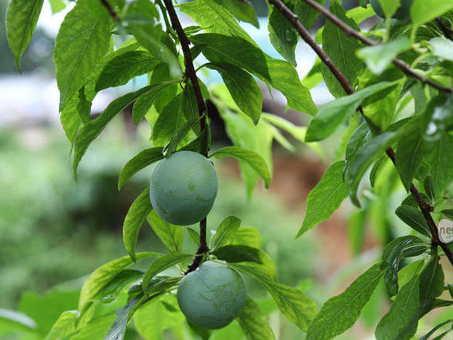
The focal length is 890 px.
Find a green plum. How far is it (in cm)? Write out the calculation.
Pixel: (184, 187)
Endpoints: (173, 223), (194, 152)
Size in pixels = sqrt((194 - 173)**2 + (223 - 152)**2) = 74 px
Real size ~ 4.0 cm
Distance from the camera = focal length * real size / size in pixels = 890 * 4.0 / 74 = 48.1 cm
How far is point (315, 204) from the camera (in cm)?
52.1
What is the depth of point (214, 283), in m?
0.508
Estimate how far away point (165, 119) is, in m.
0.542
